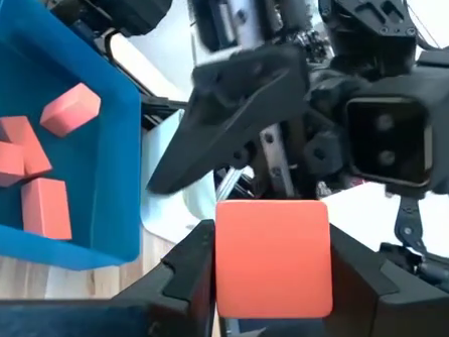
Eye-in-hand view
How far does the camera sit from the orange cube?

8.6 cm

Does the orange cube measure less than 6.6 cm from side to side? Reply YES or NO.

YES

